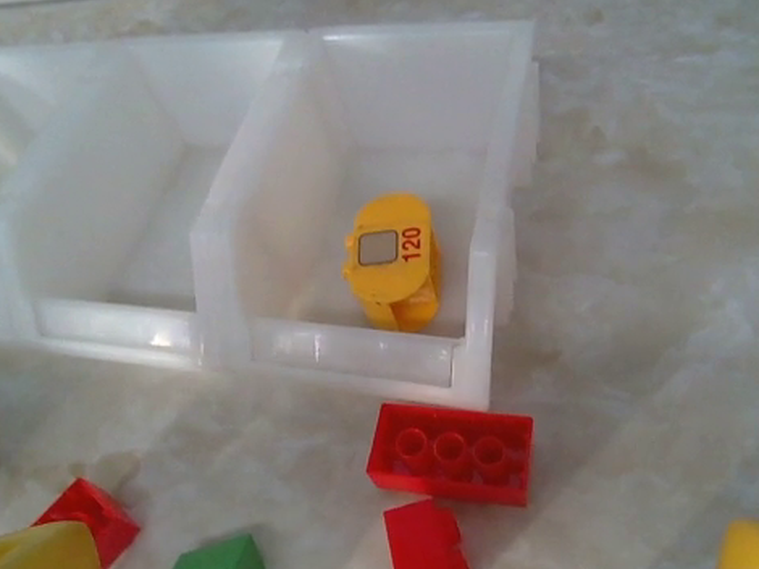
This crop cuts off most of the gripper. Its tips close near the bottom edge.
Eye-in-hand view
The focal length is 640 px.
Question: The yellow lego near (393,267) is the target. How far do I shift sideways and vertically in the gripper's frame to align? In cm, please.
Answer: left by 0.5 cm, then down by 3.6 cm

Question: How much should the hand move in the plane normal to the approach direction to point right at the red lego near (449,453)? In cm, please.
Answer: right by 1.8 cm, then down by 9.3 cm

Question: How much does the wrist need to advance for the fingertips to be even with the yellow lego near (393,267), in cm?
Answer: 20.6 cm

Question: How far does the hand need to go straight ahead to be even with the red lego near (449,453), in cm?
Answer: 14.2 cm

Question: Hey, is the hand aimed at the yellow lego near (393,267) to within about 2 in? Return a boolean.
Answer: true

